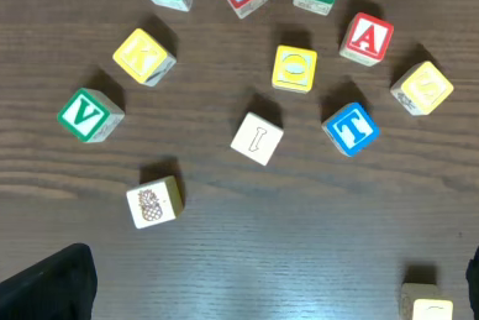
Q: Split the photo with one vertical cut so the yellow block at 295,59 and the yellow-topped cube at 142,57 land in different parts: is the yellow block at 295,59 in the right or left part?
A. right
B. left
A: A
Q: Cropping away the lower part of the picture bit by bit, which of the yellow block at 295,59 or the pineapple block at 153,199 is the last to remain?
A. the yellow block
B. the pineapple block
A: A
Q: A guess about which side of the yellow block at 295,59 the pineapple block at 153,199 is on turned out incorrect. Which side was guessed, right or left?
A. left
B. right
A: B
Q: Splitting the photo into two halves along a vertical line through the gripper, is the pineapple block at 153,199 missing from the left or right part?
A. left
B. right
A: B
